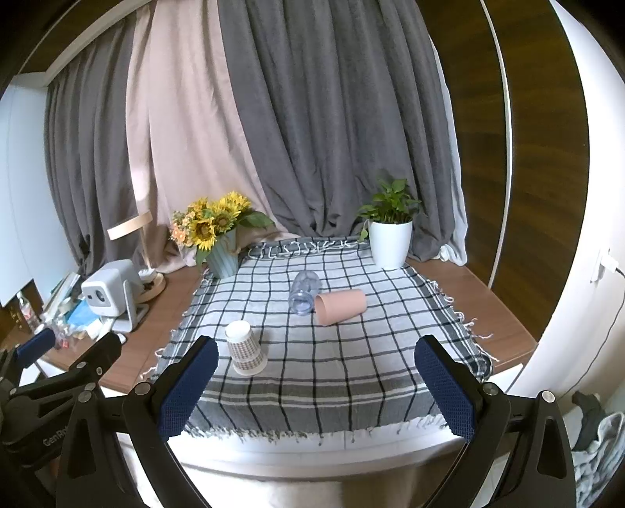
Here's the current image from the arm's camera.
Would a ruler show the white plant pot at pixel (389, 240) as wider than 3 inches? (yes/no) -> Yes.
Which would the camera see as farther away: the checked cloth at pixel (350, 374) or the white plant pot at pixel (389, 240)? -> The white plant pot.
